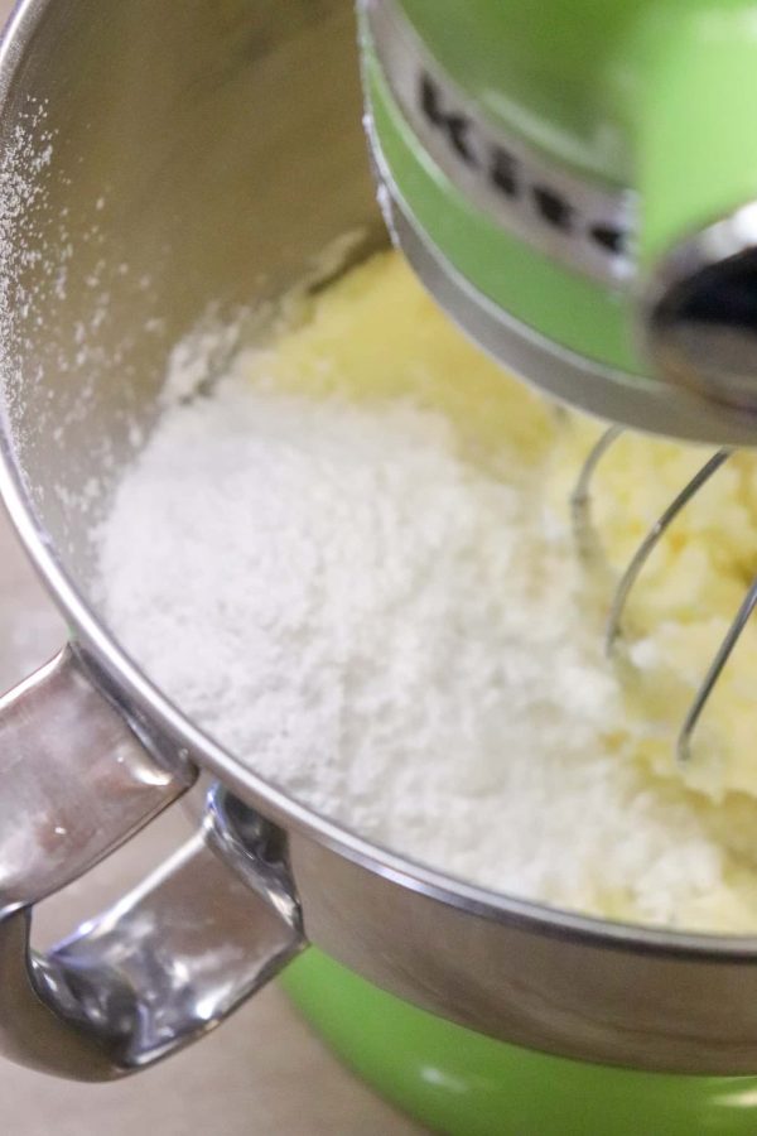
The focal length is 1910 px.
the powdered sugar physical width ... 9.2 centimeters
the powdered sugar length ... 17.0 centimeters
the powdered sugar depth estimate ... 45.9 centimeters
